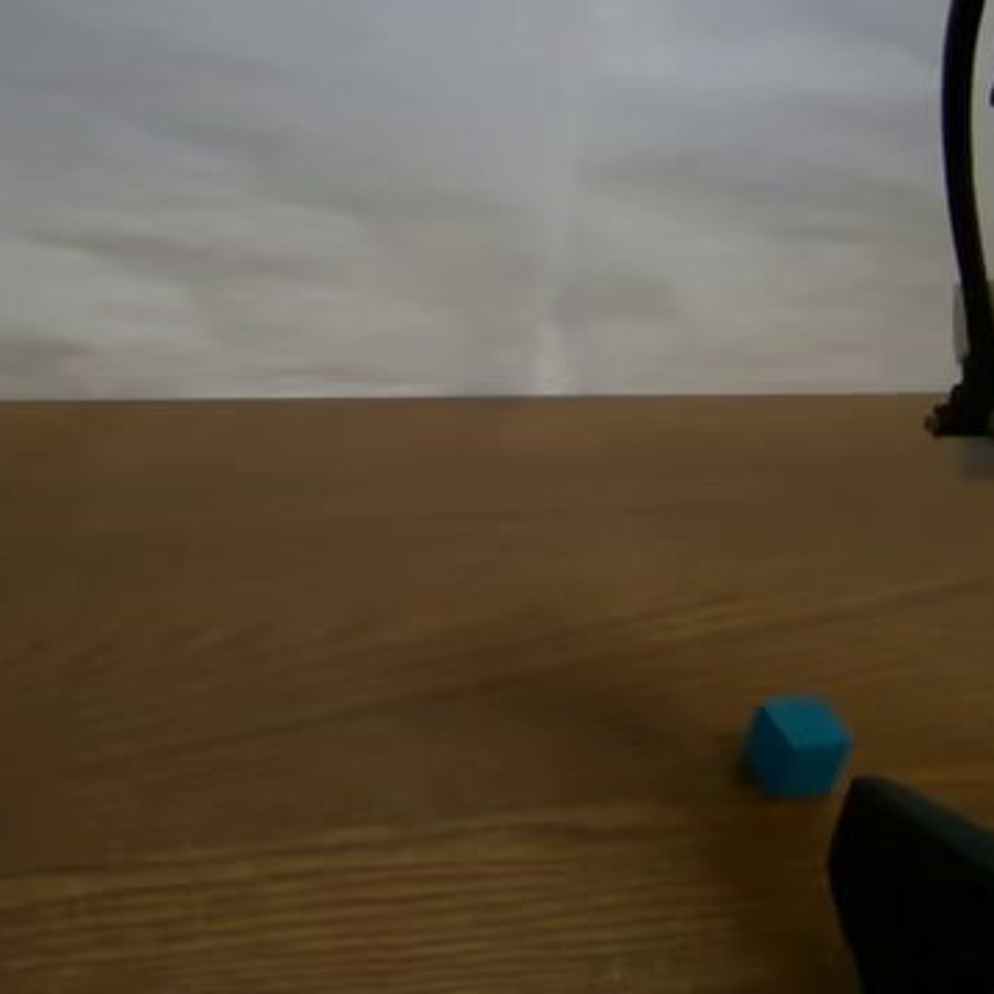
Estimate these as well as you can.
[INFO] the small blue cube left or right of hand: Right
[INFO] range to the small blue cube: 33.5cm
